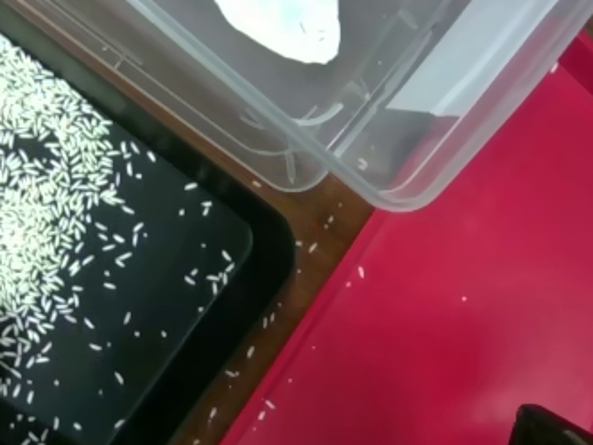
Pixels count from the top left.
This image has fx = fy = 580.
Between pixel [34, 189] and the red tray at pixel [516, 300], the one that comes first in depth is pixel [34, 189].
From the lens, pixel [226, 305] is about 12.0 inches away.
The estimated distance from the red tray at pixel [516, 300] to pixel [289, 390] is 5.9 inches.
